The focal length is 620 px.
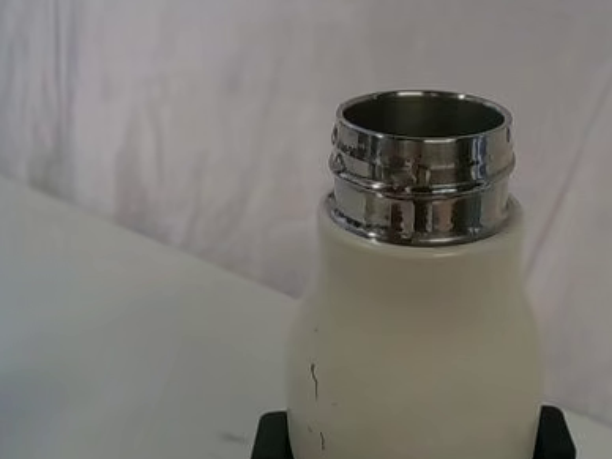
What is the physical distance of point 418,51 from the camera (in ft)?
1.586

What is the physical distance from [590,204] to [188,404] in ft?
1.044

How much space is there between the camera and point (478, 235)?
0.424ft

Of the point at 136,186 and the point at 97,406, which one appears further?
the point at 136,186

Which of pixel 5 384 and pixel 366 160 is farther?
pixel 5 384

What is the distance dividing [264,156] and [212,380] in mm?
235

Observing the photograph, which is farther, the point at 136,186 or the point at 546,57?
the point at 136,186

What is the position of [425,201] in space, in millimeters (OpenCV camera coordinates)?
(24, -6, 124)

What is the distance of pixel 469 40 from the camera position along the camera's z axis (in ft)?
1.507

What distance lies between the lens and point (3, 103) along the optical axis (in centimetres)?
76.3

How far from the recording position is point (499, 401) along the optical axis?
13.9cm

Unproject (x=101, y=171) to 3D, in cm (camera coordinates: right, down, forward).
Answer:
(-22.1, -6.4, 71.3)

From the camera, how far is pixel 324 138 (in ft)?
1.814

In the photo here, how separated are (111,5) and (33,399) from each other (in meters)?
0.402

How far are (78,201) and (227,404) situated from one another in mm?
416

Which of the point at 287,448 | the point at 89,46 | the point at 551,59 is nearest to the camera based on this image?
the point at 287,448

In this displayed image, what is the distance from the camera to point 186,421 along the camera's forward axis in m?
0.398

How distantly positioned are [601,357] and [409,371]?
40.5cm

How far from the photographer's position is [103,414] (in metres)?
0.399

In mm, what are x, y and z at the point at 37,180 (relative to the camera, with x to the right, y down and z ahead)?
(-312, -58, 773)

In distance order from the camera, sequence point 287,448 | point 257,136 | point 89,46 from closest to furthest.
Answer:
point 287,448 < point 257,136 < point 89,46

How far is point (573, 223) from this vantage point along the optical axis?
45.4 centimetres

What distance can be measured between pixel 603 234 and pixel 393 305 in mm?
373
